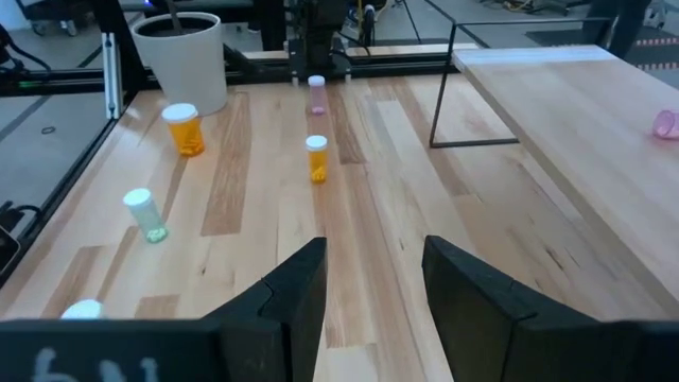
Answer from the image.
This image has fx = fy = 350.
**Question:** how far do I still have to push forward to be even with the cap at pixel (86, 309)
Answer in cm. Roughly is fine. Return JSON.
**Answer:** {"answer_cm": 11}

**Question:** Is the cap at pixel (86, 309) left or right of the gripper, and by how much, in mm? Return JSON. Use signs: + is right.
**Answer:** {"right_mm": -206}

